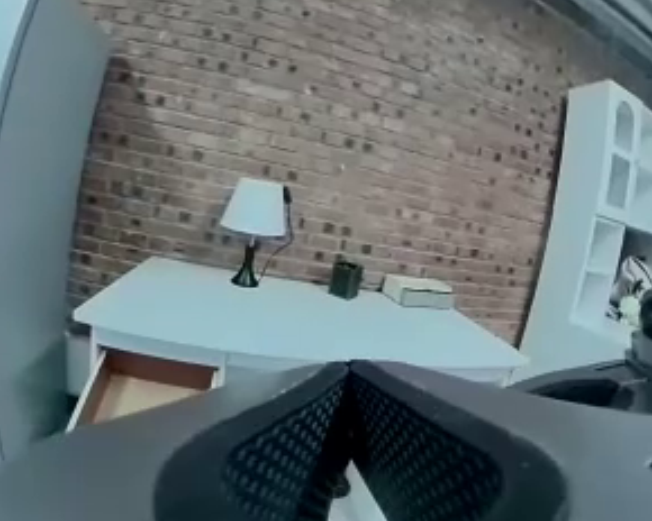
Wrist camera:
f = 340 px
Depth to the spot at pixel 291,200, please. around 129.4 centimetres
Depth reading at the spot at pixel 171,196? around 119.0 centimetres
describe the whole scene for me A white desk stands against a brick wall, with a lamp, a small dark container and a pale box on top and a drawer pulled open at the front left. There is a tall pale panel on the left and a white shelf unit on the right. The dark gripper fingers fill the bottom of the view.
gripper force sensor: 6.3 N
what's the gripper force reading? The gripper force reads 6.3 N.
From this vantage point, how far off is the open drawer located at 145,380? around 84.0 centimetres
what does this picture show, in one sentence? A wrist camera view of a white desk with a lamp and a few items on it, in front of a brick wall.
